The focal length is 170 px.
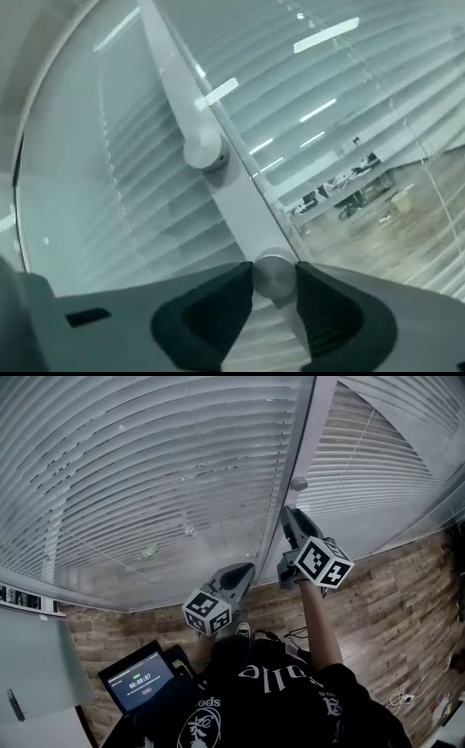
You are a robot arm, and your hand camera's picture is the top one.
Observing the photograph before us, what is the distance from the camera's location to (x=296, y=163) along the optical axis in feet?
0.424

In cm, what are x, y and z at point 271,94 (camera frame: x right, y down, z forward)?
(3.3, -8.4, 13.8)

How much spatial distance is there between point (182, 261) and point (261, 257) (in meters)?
0.105

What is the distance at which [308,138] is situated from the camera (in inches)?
4.97

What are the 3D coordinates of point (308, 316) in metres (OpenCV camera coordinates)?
(0.041, 0.079, 0.079)

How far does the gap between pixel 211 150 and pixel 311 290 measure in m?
0.106

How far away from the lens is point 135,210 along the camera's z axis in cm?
20.5

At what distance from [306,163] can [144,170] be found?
0.181 metres

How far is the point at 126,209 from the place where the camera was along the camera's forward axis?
0.213 meters

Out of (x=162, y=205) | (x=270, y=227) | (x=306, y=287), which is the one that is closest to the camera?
(x=306, y=287)

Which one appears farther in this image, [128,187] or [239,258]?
[128,187]

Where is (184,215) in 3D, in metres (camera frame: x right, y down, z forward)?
(-0.050, 0.029, 0.174)

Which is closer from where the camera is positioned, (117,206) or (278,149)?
(278,149)

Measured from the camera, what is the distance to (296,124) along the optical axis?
130 mm

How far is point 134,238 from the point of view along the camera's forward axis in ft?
0.676

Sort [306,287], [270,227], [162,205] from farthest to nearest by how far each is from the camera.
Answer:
[162,205] → [270,227] → [306,287]

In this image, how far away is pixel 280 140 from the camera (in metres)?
0.135

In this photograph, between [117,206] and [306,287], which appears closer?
[306,287]

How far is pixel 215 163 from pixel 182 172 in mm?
73

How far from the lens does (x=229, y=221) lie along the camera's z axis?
0.120 metres

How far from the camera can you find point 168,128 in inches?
7.42

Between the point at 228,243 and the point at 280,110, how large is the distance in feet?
0.418

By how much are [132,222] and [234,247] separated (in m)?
0.141
